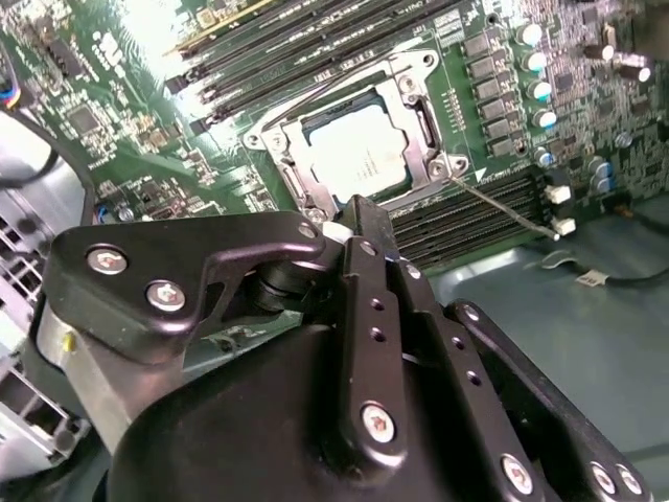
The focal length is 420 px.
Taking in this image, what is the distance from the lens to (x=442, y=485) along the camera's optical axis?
0.224 feet

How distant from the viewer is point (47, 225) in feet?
0.844

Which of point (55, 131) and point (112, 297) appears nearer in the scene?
point (112, 297)

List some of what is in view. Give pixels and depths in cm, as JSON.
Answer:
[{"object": "thin lever", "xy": [502, 207], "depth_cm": 23.1}, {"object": "cpu", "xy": [350, 152], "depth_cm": 21.0}, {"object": "socket", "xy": [418, 99], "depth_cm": 20.4}]

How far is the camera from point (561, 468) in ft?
0.281

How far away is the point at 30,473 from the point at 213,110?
0.221m

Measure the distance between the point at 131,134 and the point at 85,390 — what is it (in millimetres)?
177

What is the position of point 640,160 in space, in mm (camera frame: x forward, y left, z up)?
(221, -166, 47)

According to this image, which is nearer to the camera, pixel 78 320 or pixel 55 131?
pixel 78 320

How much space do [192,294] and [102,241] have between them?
0.020 m

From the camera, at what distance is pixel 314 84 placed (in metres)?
0.200

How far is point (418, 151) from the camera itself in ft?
0.692

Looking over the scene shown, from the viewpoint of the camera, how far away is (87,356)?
0.070 metres

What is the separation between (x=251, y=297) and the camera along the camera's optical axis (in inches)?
4.44

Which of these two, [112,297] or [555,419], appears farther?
[555,419]

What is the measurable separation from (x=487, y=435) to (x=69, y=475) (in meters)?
0.269

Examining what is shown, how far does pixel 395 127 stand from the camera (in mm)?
204

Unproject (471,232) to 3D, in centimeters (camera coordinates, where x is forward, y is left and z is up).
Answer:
(23.9, -8.0, 0.9)
